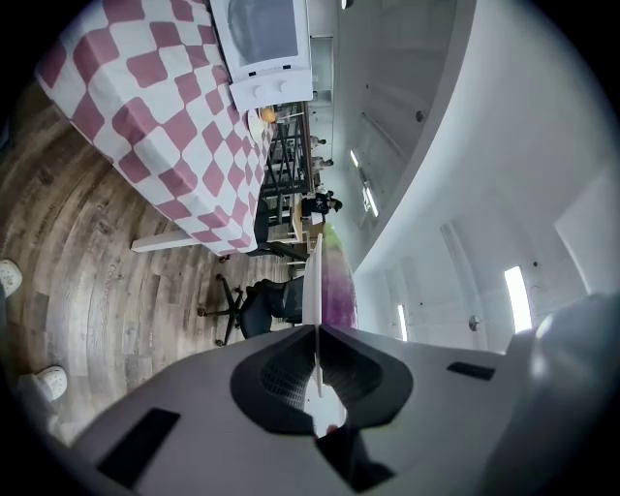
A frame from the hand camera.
Operator: At what distance from the camera does the spot at column 327, row 117 appear? Answer in feet. No need to be exact. Spell it out.
Robot: fourteen feet
Operator: From this vantage point, how far off is the spot at column 388, row 226? Answer in feet. No need to be exact. Spell it out.
Robot: seven feet
Operator: Which one is less deep in the scene, the spot at column 422, row 191 or the spot at column 218, row 143?
Robot: the spot at column 218, row 143
Operator: The spot at column 343, row 215 closer than 10 feet to the lens? Yes or no?
Robot: no
Operator: is the spot at column 423, row 191 behind the spot at column 354, row 249 depth-wise
Yes or no?
Robot: no
